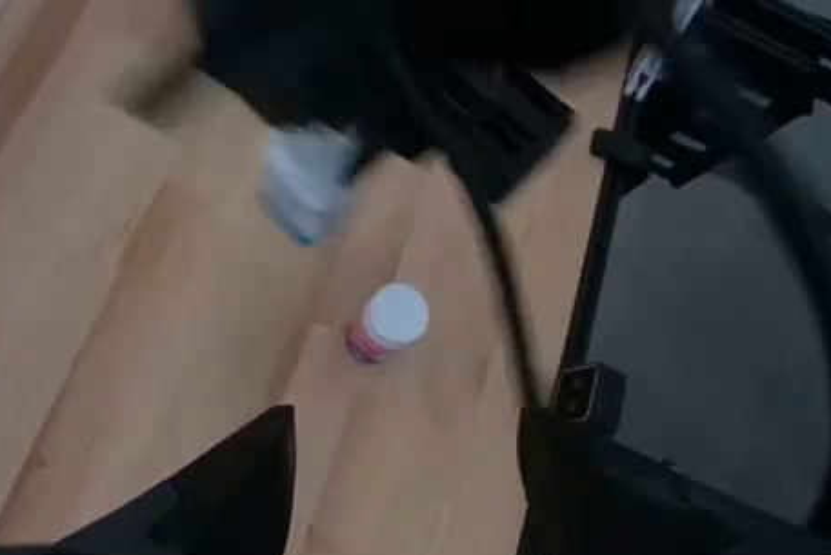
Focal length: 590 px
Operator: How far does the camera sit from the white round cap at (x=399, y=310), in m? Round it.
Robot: Somewhere near 0.37 meters.
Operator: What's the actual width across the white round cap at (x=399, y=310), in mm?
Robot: I'd say 39 millimeters.
